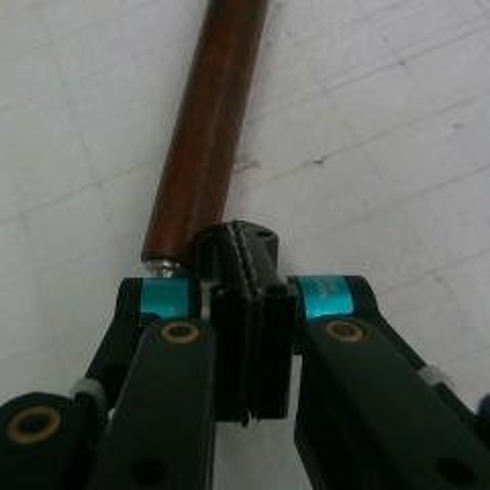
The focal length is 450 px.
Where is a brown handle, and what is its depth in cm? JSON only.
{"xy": [201, 156], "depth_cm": 9.4}
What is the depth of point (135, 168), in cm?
12.8
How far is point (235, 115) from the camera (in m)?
0.10
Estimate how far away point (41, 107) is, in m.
0.14
